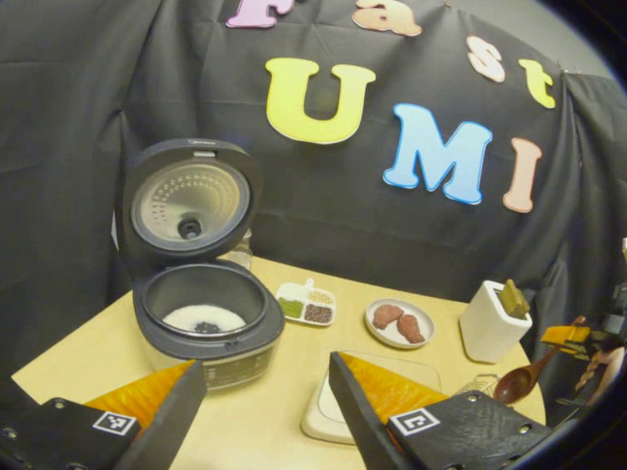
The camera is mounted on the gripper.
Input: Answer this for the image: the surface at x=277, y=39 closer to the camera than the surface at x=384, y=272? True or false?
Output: True.
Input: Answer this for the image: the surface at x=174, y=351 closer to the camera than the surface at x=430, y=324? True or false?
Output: True.
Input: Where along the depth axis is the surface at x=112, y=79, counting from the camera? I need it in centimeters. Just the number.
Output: 61.2
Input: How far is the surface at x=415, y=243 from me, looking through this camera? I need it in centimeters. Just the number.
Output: 95.0
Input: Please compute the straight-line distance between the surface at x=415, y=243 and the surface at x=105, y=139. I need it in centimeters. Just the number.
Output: 123.9
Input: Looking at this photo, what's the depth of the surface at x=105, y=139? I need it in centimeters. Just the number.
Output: 70.4
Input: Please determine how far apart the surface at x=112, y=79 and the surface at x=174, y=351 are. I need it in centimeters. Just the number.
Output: 105.4
